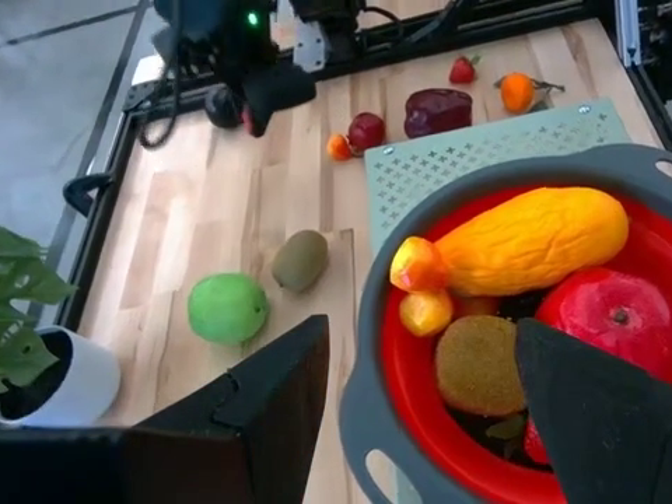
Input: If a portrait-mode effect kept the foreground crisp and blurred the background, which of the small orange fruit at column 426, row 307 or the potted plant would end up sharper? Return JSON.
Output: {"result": "the small orange fruit"}
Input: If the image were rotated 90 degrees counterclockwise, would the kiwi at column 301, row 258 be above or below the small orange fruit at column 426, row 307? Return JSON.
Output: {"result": "below"}
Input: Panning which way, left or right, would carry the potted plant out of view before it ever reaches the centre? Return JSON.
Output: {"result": "right"}
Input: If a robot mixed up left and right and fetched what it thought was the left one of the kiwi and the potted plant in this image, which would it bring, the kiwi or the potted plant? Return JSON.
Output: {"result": "the kiwi"}
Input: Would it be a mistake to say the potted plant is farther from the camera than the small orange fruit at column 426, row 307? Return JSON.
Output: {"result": "no"}
